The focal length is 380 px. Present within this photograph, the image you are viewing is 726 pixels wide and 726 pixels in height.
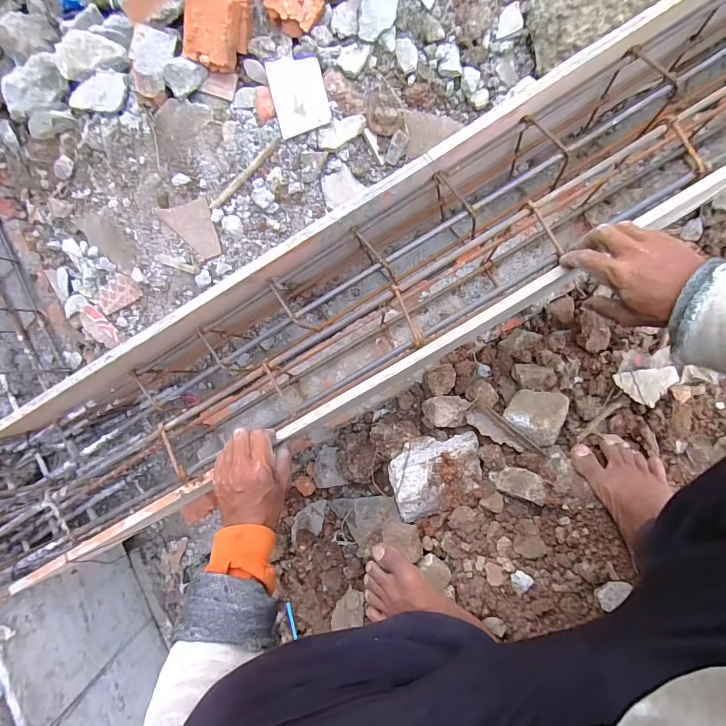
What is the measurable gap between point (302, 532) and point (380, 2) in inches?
36.52

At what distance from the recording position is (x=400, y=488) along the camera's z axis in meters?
0.557

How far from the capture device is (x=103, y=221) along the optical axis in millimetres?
804

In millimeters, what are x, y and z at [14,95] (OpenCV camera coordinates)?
(-728, -560, 801)

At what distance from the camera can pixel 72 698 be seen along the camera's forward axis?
542 millimetres

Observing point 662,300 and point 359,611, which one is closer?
point 662,300

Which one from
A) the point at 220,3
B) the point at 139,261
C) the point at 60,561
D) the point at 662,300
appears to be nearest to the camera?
the point at 662,300

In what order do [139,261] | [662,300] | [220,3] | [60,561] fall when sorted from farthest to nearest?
[139,261] → [220,3] → [60,561] → [662,300]

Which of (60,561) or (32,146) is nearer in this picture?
(60,561)

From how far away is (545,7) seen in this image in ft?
2.023

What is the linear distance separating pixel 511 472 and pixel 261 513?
1.219ft

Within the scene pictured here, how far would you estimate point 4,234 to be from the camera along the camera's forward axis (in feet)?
3.042

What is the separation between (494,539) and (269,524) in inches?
13.02

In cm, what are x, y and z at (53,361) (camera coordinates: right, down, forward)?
(-72.2, -0.3, 89.4)

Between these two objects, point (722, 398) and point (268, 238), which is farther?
point (268, 238)

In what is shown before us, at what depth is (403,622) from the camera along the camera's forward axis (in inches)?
16.80

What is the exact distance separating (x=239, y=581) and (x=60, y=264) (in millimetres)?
907

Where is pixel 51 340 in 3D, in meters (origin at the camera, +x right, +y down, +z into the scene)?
(-0.724, -0.052, 0.891)

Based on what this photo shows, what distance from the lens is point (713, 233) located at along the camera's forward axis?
1.968 feet

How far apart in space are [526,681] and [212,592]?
0.931 ft

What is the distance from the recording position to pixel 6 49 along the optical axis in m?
0.803

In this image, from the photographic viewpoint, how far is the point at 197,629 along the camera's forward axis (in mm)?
349

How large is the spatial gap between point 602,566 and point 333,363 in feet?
1.642
